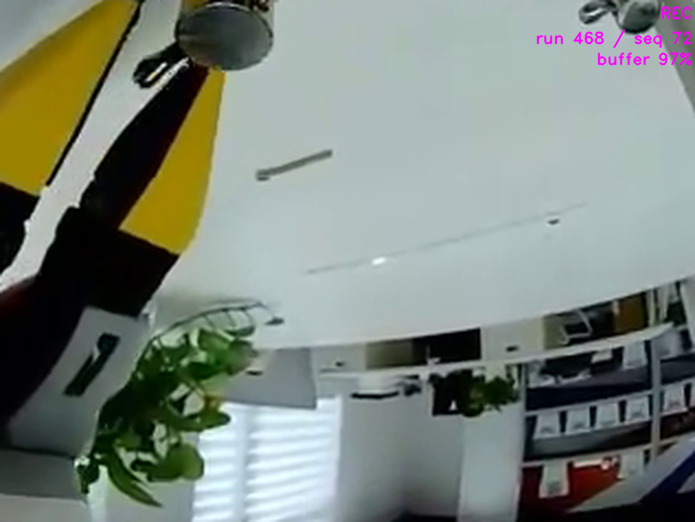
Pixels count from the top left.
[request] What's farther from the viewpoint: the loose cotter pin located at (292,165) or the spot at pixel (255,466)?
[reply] The spot at pixel (255,466).
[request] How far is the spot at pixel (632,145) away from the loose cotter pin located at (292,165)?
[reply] 0.224 m.
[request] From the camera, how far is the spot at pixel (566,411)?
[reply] 4.563 m.
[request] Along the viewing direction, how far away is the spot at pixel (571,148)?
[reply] 0.259 m.
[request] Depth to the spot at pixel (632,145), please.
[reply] 0.258 m.
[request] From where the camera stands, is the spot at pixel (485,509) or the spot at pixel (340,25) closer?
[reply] The spot at pixel (340,25).
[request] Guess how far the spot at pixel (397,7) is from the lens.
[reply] 0.152 m.
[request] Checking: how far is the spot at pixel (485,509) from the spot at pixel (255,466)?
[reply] 3.107 m.
